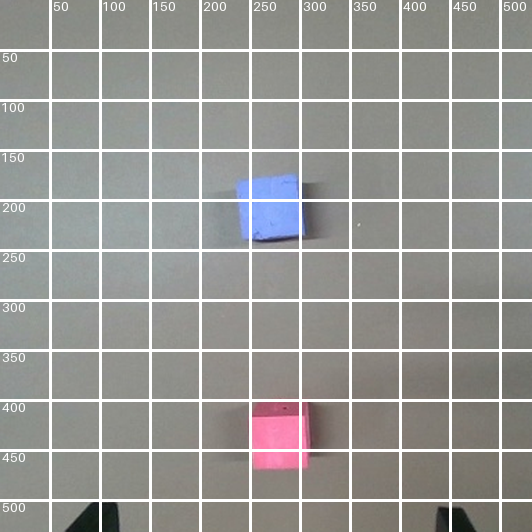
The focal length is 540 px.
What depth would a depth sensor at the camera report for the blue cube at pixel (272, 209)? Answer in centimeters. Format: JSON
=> {"value_cm": 53.5}
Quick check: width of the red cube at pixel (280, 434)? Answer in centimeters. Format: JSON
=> {"value_cm": 6.5}
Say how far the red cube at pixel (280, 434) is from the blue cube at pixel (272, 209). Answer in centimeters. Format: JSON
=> {"value_cm": 23.4}
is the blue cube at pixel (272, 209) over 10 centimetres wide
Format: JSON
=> {"value": false}
